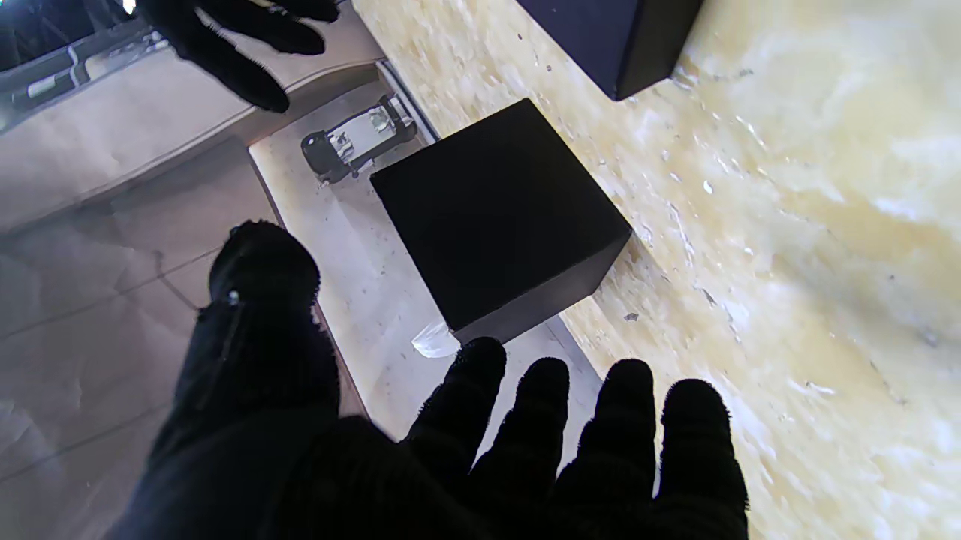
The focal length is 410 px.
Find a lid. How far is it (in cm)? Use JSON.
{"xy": [616, 37], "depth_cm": 16.4}
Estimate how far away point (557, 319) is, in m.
0.652
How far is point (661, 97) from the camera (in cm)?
20.3
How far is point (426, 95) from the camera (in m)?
0.676
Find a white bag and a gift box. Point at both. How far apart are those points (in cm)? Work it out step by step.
White bag: pixel (435, 343), depth ≈ 28.2 cm
Gift box: pixel (498, 221), depth ≈ 30.0 cm
Gap in the image plane ≈ 9.7 cm
Depth gap = 30.0 − 28.2 = 1.8 cm
Distance = √(gap in the image plane² + depth gap²) = √(9.7² + 1.8²) = 9.9 cm
